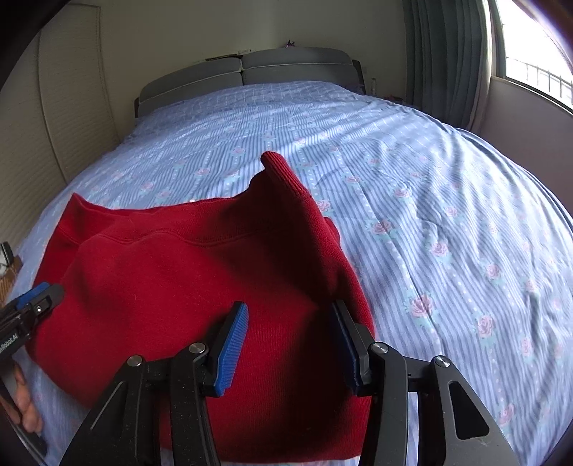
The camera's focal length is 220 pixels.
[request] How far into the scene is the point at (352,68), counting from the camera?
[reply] The camera is 128.0 centimetres from the point at (352,68).
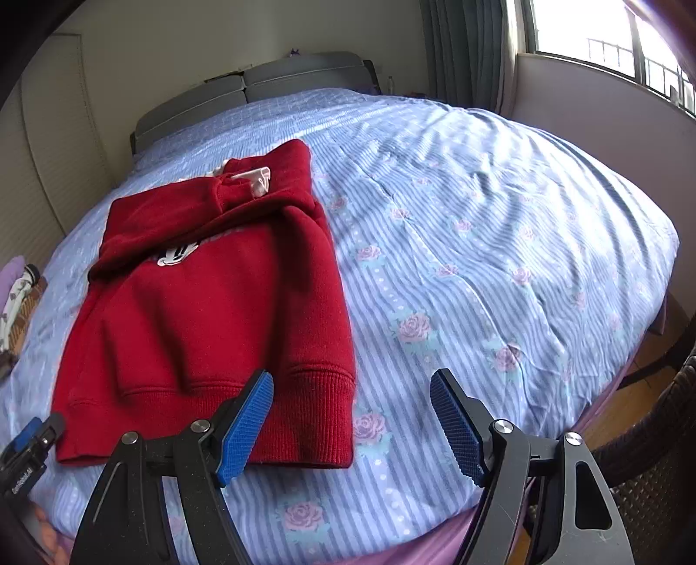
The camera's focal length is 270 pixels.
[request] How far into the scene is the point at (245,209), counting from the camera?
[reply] The camera is 24.8 centimetres from the point at (245,209).
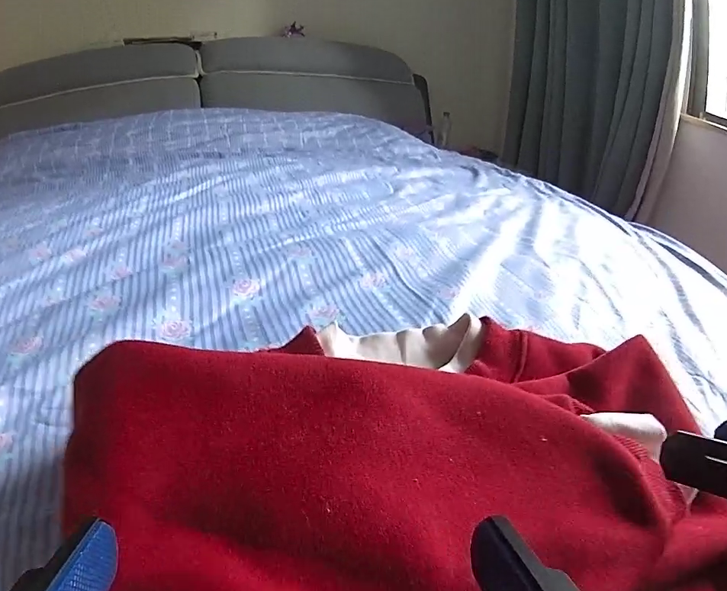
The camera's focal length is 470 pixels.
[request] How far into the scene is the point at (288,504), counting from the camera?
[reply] The camera is 13.5 centimetres from the point at (288,504).
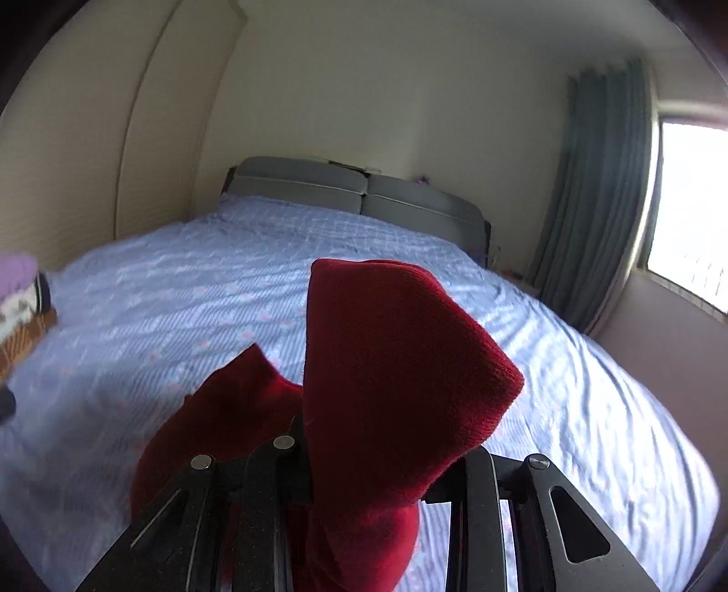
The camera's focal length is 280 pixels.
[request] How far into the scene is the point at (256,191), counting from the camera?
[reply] The camera is 155.3 centimetres from the point at (256,191).
